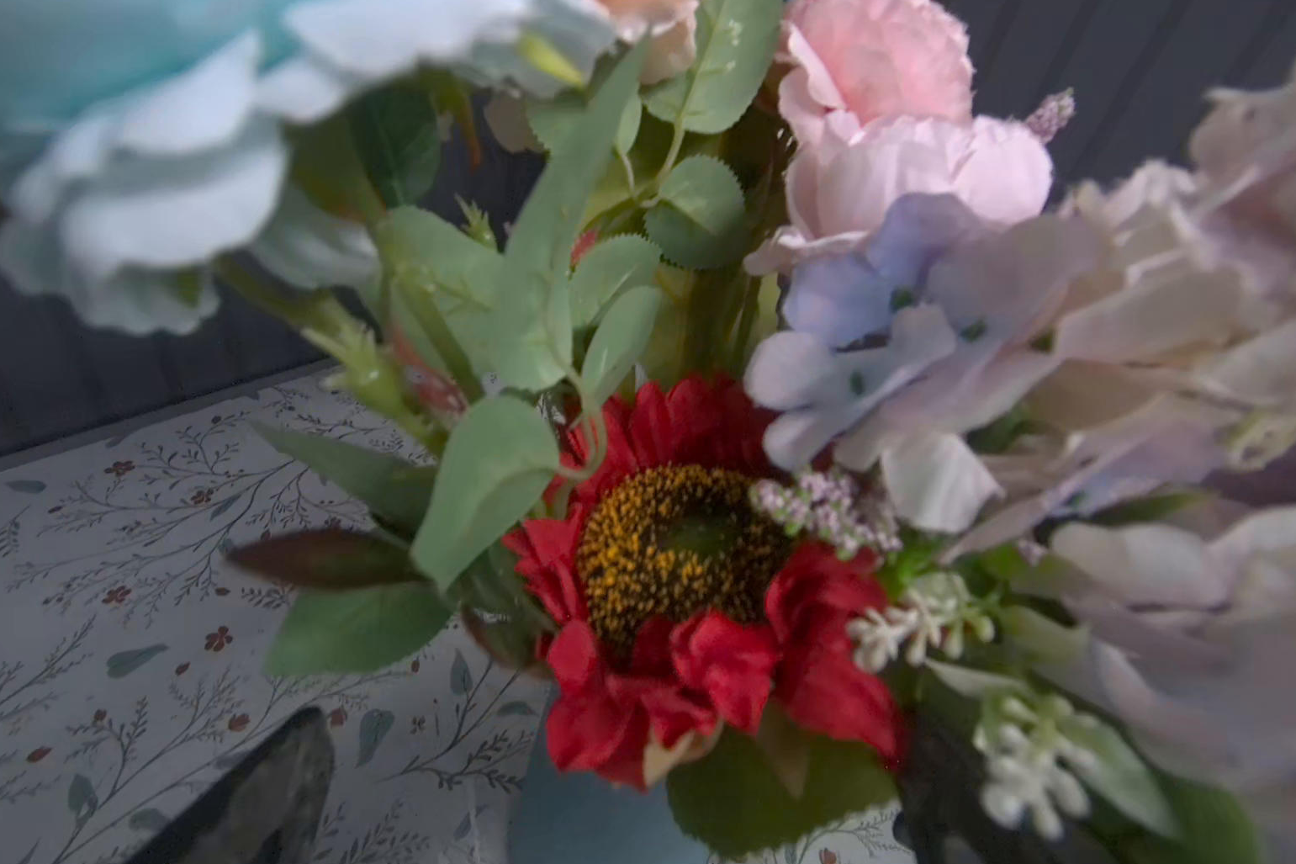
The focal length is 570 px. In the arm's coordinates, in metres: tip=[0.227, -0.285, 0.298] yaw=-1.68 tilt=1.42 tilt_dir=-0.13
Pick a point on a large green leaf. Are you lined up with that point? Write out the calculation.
Large green leaf: pixel (700, 102)
Spot straight below the gripper: (594, 773)
Offset right in the image ≈ 0.015 m
Offset up in the image ≈ 0.124 m
Image right, in the arm's axes = (cos(yaw), sin(yaw)) = (cos(-1.68), sin(-1.68)) = (-0.109, -0.994)
Image up, in the arm's axes = (-sin(yaw), cos(yaw)) = (0.994, -0.109)
Move = offset right · image right + offset up · image up = 0.015 · (-0.109, -0.994) + 0.124 · (0.994, -0.109) = (0.122, -0.028) m
Goal = tip + move = (0.227, -0.285) + (0.122, -0.028) = (0.349, -0.313) m
Distance to move = √(0.122² + (-0.028)²) = 0.125 m
Lined up (within 0.02 m)? 0.125 ≥ 0.02, so no
